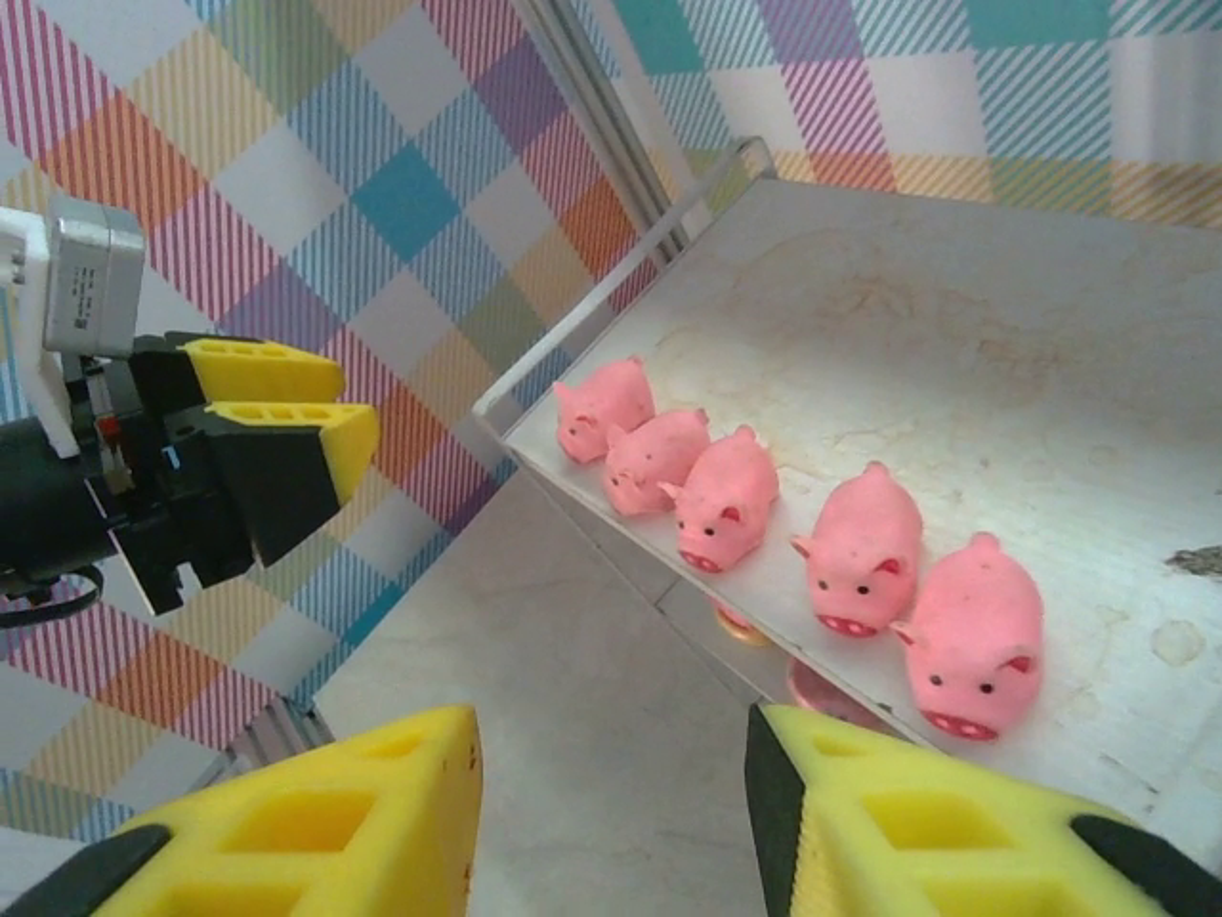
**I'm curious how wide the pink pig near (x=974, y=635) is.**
3.9 centimeters

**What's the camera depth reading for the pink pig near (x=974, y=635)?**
18.0 centimeters

